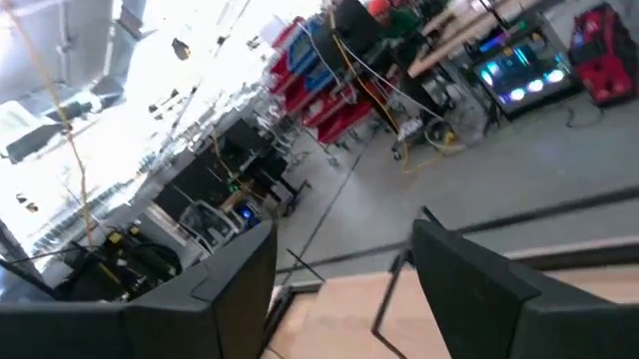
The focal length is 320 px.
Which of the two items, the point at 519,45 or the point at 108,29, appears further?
the point at 108,29

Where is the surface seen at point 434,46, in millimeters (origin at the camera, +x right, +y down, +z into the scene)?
(885, -1005, 2421)

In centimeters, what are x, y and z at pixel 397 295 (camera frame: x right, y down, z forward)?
(14.3, 20.4, 57.2)

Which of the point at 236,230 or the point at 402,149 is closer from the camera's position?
the point at 402,149

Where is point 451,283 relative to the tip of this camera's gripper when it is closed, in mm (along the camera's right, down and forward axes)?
(24, 8, -27)

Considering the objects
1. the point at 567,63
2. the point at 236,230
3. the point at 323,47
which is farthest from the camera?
the point at 236,230

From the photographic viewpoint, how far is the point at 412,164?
10.565ft

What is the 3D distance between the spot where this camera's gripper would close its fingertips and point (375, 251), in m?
2.493

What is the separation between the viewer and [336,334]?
0.617m

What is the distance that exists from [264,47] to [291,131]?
4.317 feet

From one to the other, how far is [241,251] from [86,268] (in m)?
1.859

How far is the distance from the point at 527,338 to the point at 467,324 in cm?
1.9

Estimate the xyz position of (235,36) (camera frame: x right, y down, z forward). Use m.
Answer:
(-1.086, -1.917, 4.302)

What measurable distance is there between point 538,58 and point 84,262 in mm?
2880

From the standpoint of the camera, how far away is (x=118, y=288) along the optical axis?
5.145ft

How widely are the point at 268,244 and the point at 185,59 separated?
15.713ft

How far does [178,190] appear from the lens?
14.798 ft

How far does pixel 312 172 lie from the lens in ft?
18.943

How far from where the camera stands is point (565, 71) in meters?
2.055

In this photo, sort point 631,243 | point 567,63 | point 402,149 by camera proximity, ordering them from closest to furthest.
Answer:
point 631,243
point 567,63
point 402,149

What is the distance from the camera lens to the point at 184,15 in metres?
4.008

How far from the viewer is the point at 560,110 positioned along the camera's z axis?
6.944 feet

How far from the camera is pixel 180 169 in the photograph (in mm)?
4488

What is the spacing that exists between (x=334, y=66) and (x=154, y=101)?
257.3 cm

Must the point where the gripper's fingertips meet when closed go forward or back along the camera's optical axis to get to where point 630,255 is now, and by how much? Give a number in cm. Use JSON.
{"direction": "forward", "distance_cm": 27.4}

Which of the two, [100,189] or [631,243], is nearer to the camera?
[631,243]

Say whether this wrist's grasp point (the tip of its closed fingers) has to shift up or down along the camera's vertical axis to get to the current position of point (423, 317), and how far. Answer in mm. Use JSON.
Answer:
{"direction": "down", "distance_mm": 189}
